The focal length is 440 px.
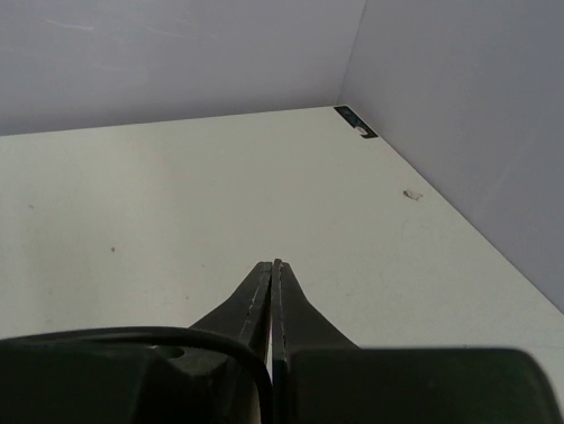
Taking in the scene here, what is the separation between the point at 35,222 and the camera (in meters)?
0.51

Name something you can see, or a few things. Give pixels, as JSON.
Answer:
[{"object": "thin black cord", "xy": [155, 336]}]

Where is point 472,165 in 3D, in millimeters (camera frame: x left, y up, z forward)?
(-280, 68, 642)

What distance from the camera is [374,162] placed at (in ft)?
2.39

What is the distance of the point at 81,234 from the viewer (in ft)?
1.66

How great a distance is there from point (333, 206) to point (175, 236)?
0.23 metres

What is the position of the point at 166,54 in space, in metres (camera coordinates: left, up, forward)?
(0.173, 0.237, 0.671)

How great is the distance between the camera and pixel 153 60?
2.188ft

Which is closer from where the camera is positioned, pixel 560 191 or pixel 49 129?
pixel 560 191

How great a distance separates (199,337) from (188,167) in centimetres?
56.8

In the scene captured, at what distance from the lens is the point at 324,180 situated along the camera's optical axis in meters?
0.67

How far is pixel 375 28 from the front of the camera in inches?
30.27

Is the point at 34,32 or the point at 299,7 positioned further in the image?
the point at 299,7

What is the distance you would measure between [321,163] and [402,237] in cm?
18.2

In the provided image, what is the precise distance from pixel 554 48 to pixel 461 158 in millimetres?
188

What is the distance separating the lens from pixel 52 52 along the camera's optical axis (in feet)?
1.95

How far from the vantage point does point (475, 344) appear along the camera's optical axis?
1.598 feet

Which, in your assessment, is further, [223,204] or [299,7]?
[299,7]
